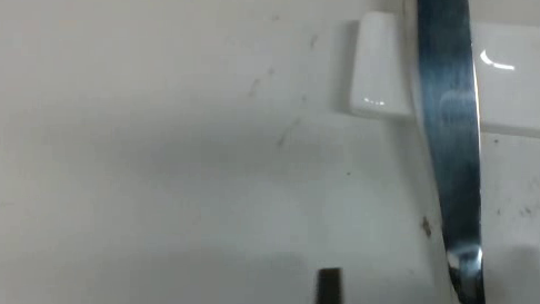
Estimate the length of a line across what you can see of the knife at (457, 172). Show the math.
Actual size ≈ 1.5 cm
Edges: (433, 175), (481, 171)
Size in the image = √((481 − 433)² + (175 − 171)²) = 48 px
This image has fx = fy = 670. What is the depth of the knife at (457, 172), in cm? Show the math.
Distance = focal length × actual size ÷ size in the image = 670 × 1.5 ÷ 48 = 20.9 cm
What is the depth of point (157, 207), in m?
0.238
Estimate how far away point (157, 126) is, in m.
0.236
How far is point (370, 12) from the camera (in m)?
0.211
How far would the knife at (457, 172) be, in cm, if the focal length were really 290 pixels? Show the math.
Distance = focal length × actual size ÷ size in the image = 290 × 1.5 ÷ 48 = 9.1 cm
